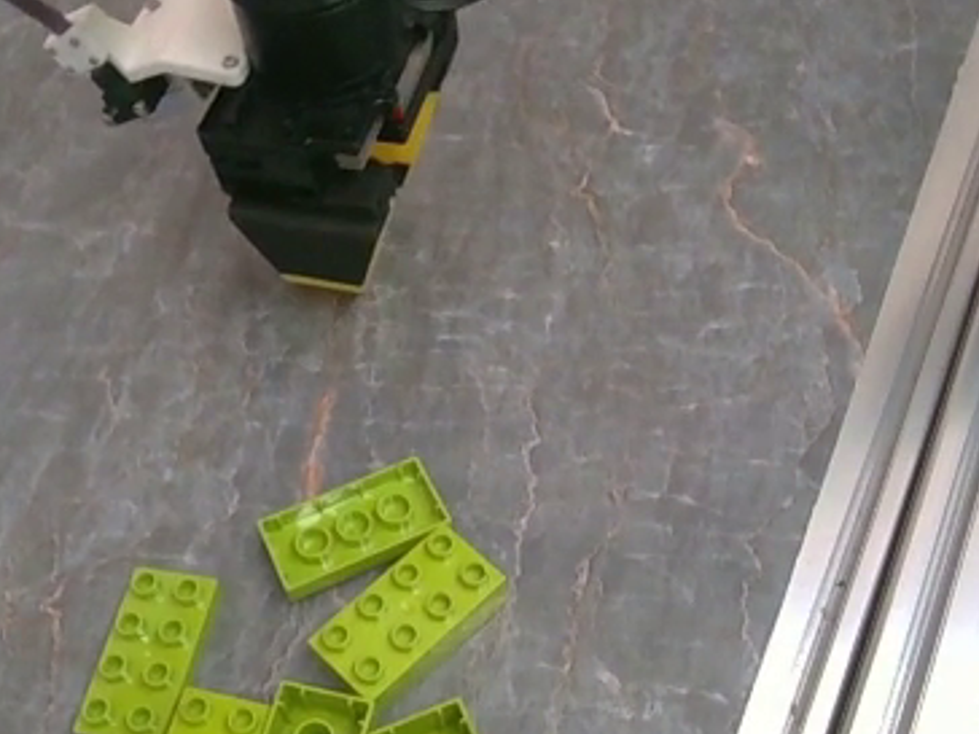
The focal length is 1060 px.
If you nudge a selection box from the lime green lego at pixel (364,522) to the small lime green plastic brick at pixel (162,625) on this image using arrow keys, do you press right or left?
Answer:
left
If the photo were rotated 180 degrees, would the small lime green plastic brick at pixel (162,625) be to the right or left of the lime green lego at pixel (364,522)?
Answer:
right
